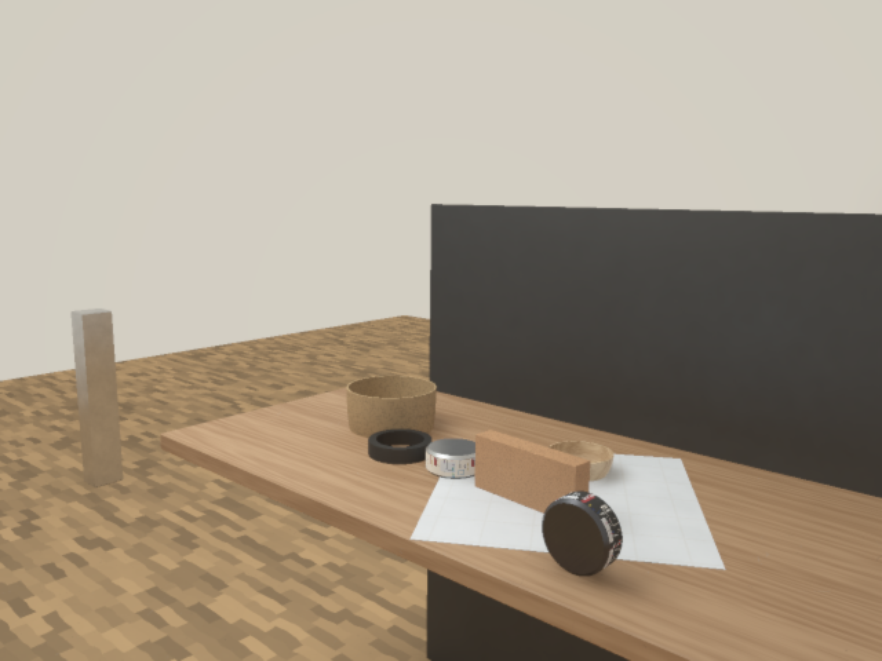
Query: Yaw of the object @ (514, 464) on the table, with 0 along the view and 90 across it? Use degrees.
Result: 45
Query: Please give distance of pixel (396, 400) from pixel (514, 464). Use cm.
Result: 29.9
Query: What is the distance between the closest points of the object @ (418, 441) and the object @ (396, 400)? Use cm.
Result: 1.2
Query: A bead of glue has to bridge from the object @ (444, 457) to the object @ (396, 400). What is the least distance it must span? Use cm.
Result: 11.1
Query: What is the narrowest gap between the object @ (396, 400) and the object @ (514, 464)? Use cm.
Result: 21.6
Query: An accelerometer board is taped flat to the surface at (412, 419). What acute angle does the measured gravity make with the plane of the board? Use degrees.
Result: 3
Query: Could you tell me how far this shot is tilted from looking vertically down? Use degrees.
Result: 80
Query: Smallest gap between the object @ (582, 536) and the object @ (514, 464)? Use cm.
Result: 7.6
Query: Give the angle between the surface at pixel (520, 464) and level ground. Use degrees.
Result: 90
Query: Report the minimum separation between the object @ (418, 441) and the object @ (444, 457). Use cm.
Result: 1.6
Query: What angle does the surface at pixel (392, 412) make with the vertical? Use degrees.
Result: 1
